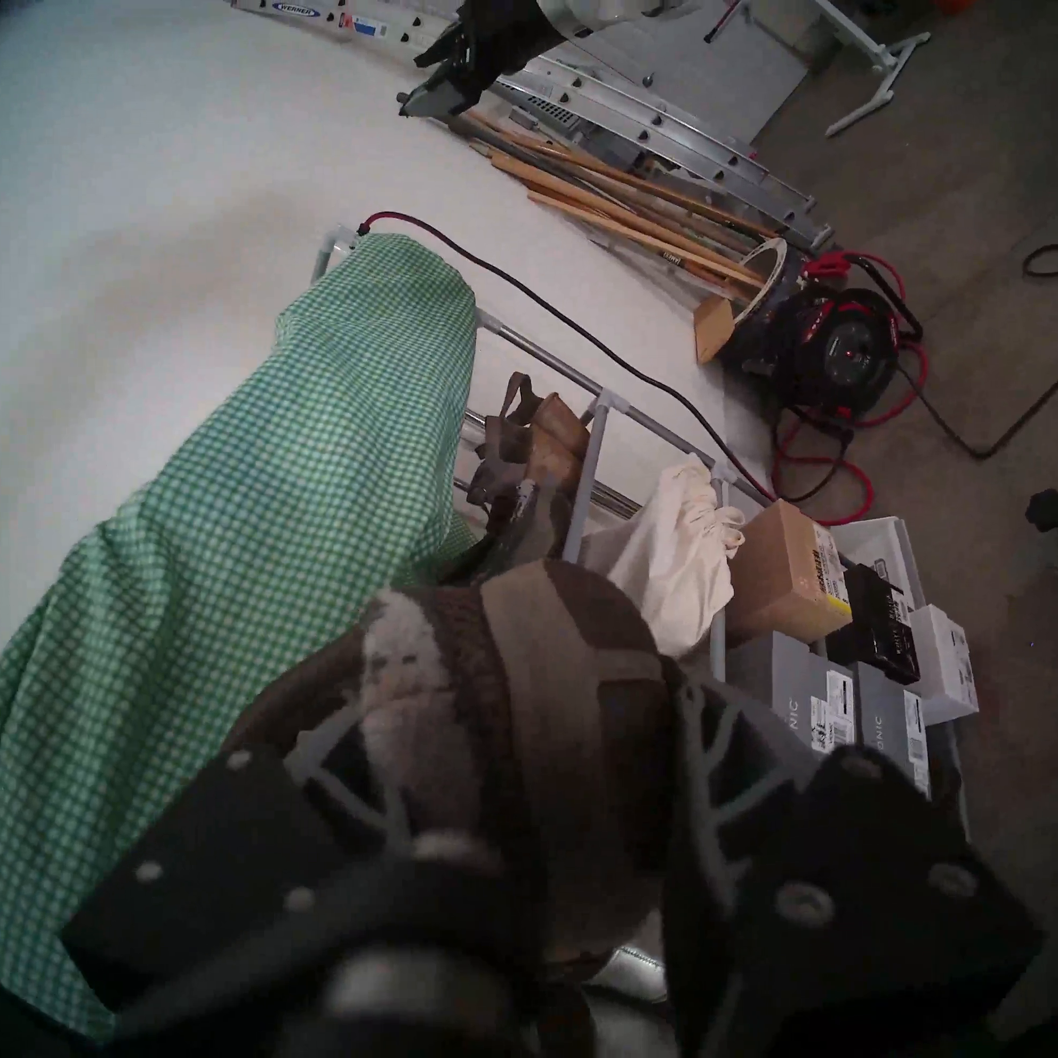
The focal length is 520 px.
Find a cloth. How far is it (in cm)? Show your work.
Pixel: (666, 556)
Endpoints: (639, 511), (722, 608)
Span in pixels = √((722 - 639)² + (608 - 511)²) = 128 px
Real span ≈ 12.8 cm
Depth = focal length × real span / span in pixels = 520 × 12.8 / 128 = 52.0 cm
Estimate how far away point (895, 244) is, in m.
1.370
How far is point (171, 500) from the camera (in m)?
0.253
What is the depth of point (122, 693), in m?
0.198
